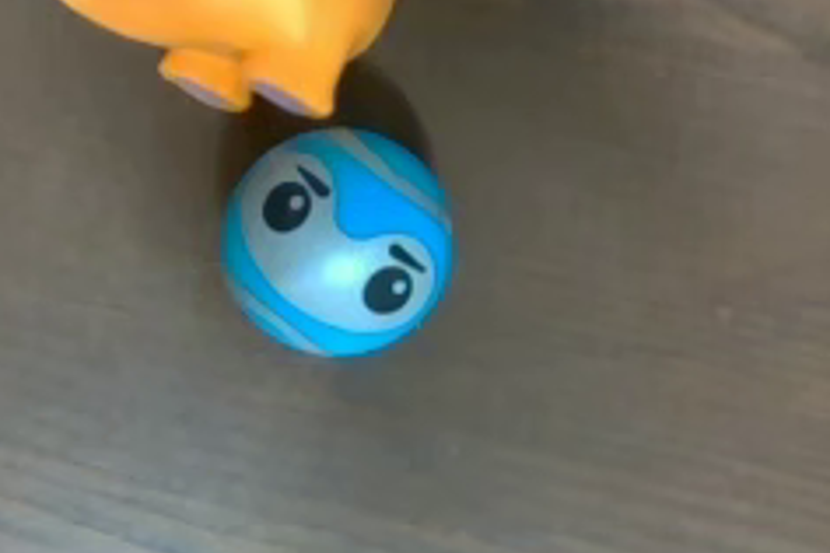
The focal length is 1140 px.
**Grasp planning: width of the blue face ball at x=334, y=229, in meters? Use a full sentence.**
To fit around the blue face ball at x=334, y=229, the fingers should spread 0.055 meters.

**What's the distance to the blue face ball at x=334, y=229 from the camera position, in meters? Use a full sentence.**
The blue face ball at x=334, y=229 lies at roughly 0.266 meters from the camera.

